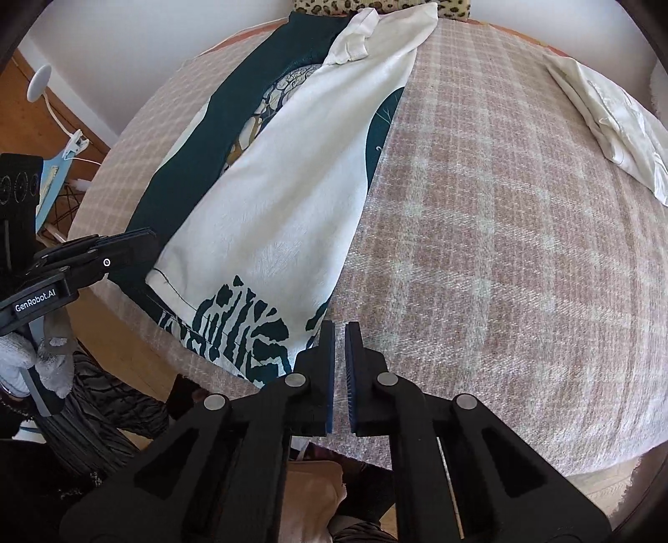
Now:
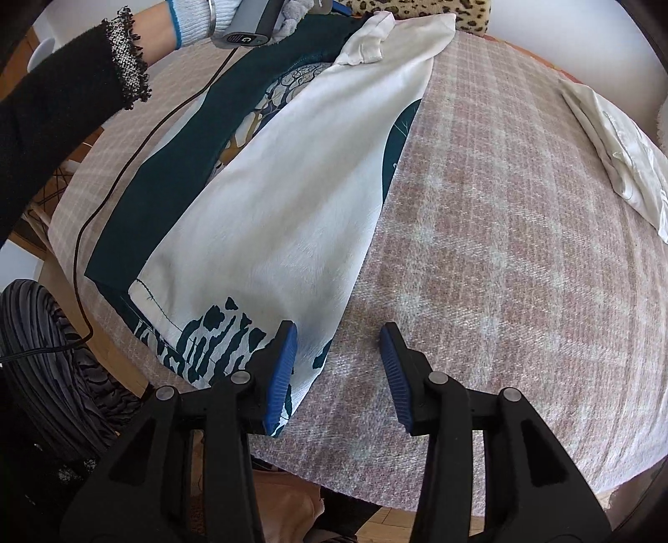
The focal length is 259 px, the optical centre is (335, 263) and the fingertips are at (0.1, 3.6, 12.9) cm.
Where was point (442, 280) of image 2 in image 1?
[432, 248]
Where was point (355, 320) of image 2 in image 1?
[355, 289]
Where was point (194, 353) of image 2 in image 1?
[209, 329]
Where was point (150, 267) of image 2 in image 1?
[165, 256]
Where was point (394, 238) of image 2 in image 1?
[386, 215]
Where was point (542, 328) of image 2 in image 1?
[535, 289]
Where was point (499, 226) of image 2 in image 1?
[485, 196]
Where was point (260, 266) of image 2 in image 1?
[262, 246]
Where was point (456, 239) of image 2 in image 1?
[443, 211]
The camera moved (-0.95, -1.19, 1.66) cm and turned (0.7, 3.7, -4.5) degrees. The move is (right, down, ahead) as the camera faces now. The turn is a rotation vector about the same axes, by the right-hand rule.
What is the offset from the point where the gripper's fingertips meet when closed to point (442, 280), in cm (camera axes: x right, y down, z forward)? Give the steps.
Same point in image 1: (432, 248)
Lens distortion: small
With the camera's turn undone = (432, 248) rotated by (-0.7, -3.7, 4.5) degrees = (414, 258)
Disparity in x = 414 - 442 = -28 px
Pixels from centre = 414 - 335 = 79 px
Depth = (focal length * move right - pixels from centre * move ahead) / disparity = (259 * (-0.95) - 79 * 1.66) / (-28) = (-246.05 - 131.14) / (-28) = -377.19 / (-28) = 13.5 cm
Right of the camera ≈ 5.9 cm
Down from the camera ≈ 0.9 cm
Offset = (right, down, depth) - fingertips = (5.9, 0.9, 13.5) - (0.1, 3.6, 12.9) = (5.8, -2.7, 0.6) cm
Between the fingers? no
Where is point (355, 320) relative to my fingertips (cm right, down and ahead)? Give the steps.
Same point in image 1: (355, 289)
Lens distortion: small
With the camera's turn undone = (355, 289) rotated by (-0.7, -3.7, 4.5) degrees = (336, 293)
Disparity in y = 293 - 320 = -27 px
Pixels from centre = 293 - 263 = 30 px
Depth = (focal length * move down - pixels from centre * move ahead) / disparity = (259 * (-1.19) - 30 * 1.66) / (-27) = (-308.21 - 49.8) / (-27) = -358.01 / (-27) = 13.3 cm
Right of the camera = (x - centre x) * depth / focal length = (355 - 335) * 13.3 / 259 = 1.0 cm
Down from the camera = (y - centre y) * depth / focal length = (320 - 263) * 13.3 / 259 = 2.9 cm
Offset = (right, down, depth) - fingertips = (1.0, 2.9, 13.3) - (0.1, 3.6, 12.9) = (0.9, -0.7, 0.4) cm
Between the fingers? maybe
